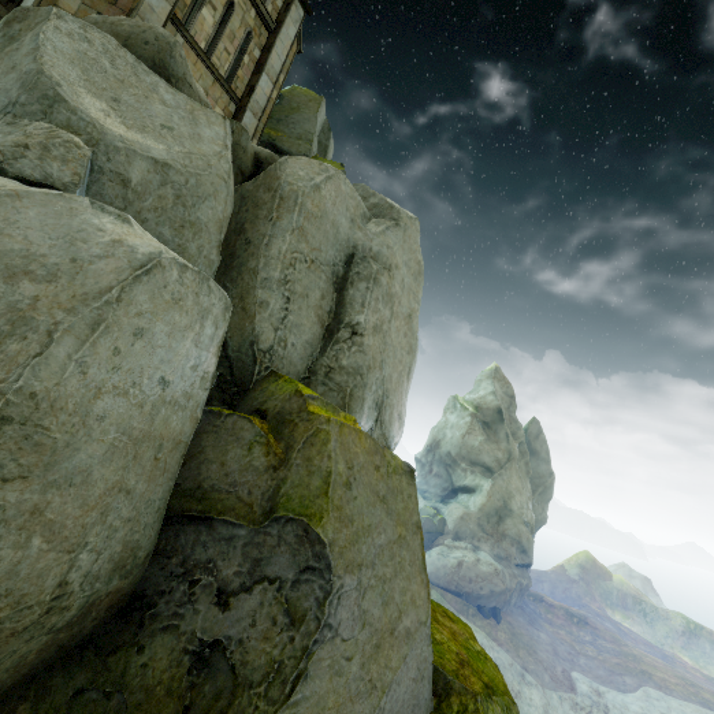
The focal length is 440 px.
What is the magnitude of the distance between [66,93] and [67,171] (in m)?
1.93

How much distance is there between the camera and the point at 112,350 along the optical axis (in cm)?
518

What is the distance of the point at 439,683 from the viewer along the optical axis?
356 inches

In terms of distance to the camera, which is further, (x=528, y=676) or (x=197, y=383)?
(x=528, y=676)

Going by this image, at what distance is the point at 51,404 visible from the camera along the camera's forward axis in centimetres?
464

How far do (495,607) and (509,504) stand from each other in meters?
11.9

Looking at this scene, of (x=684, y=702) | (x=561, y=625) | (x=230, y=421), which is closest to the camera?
(x=230, y=421)

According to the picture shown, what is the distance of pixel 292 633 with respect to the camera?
22.6ft

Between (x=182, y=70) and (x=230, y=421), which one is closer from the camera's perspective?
(x=230, y=421)

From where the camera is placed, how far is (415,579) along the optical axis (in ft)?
28.6

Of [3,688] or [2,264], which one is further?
[3,688]

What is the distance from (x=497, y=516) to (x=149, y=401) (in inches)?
2062

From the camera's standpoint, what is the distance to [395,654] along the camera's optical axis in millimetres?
7767

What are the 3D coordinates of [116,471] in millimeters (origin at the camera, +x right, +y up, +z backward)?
(-2948, -1400, -5716)

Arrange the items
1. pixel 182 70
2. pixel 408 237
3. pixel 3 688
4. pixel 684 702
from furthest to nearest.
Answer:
pixel 684 702 → pixel 408 237 → pixel 182 70 → pixel 3 688

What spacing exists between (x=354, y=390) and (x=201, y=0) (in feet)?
42.8

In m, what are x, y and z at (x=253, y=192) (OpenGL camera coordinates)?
(-2.68, 4.36, -11.57)

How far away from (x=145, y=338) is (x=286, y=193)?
680cm

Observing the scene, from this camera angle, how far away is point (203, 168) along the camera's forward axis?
9.16 meters

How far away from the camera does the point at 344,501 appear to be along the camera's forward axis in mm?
7927

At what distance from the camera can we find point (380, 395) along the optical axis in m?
13.7

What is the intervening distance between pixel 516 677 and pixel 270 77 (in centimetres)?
4651

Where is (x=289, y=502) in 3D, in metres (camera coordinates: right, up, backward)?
(-1.10, -2.41, -7.49)
